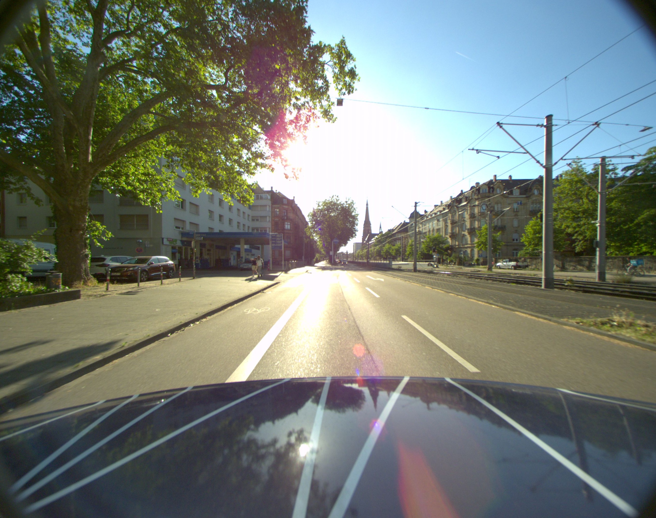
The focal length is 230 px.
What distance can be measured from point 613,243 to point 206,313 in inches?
1452

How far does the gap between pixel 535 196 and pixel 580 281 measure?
5261cm

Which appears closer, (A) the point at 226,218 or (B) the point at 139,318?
(B) the point at 139,318

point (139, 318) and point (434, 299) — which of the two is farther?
point (434, 299)

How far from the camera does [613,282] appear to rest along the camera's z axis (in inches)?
529

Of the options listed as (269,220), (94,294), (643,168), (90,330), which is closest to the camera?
(90,330)

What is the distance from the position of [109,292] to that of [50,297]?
2.89 m

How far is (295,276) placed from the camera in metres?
22.2

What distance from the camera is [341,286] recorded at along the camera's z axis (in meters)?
13.3

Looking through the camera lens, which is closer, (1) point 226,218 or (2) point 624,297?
(2) point 624,297

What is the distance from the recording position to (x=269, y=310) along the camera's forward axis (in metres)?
7.85

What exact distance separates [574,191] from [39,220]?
64.3 m

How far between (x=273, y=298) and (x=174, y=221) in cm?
2611

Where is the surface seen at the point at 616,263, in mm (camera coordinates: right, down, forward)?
(30217, 191, 24212)

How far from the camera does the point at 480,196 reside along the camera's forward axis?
54.3 meters

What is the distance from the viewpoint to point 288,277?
68.5 ft

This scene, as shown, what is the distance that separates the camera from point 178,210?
29274 mm

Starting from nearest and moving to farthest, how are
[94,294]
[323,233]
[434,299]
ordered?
[434,299] → [94,294] → [323,233]

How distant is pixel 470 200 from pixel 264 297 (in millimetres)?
64146

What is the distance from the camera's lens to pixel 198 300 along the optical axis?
8.97m

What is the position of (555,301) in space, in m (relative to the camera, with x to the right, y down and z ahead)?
(7.36, 1.31, 7.48)

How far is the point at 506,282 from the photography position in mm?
14091

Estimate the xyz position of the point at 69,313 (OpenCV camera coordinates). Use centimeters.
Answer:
(-748, 147, 662)
